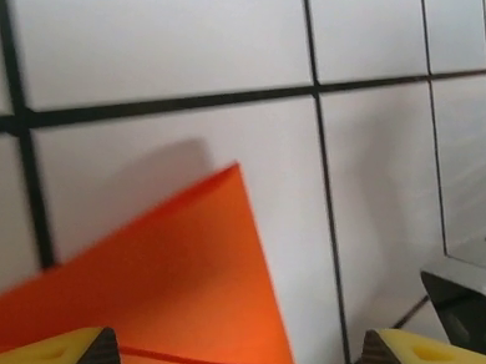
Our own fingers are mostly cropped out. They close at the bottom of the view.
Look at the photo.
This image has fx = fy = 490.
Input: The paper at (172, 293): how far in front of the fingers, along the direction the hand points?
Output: 1.9 centimeters
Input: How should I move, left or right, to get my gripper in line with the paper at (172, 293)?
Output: left
